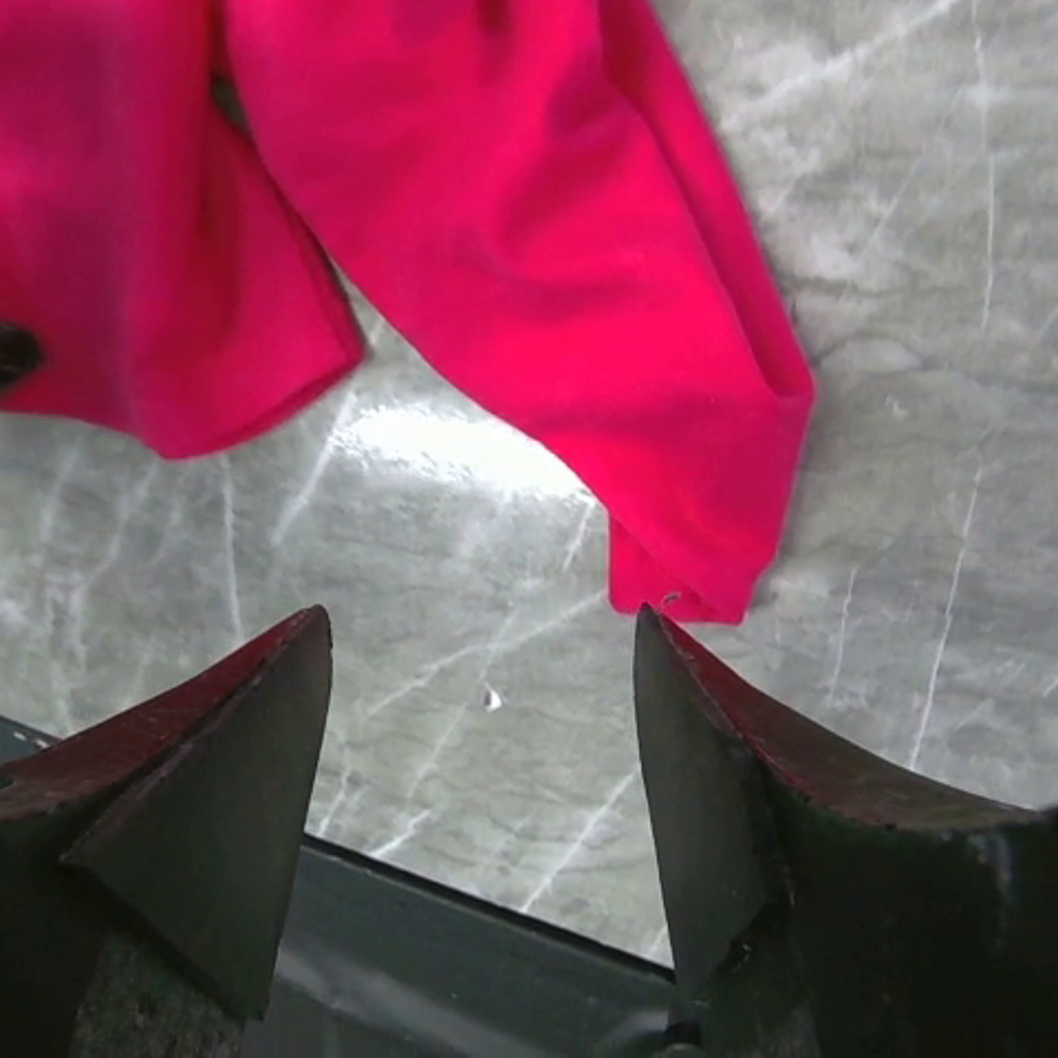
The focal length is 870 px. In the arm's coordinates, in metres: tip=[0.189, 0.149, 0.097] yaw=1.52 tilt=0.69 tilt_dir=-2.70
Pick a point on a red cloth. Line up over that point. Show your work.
Red cloth: pixel (503, 164)
Spot straight below the gripper: (605, 517)
Error right in the picture ≈ -0.016 m
Error up in the picture ≈ 0.081 m
Picture right, in the arm's axes = (cos(yaw), sin(yaw)) = (cos(1.52), sin(1.52)) = (0.051, 0.999)
Picture up, in the arm's axes = (-sin(yaw), cos(yaw)) = (-0.999, 0.051)
Move = error right * picture right + error up * picture up = -0.016 * (0.051, 0.999) + 0.081 * (-0.999, 0.051) = (-0.082, -0.012) m
Goal = tip + move = (0.189, 0.149) + (-0.082, -0.012) = (0.107, 0.137) m
Length of the move = sqrt((-0.082)^2 + (-0.012)^2) = 0.083 m
Lined up already (within 0.02 m)? 0.083 >= 0.02, so no
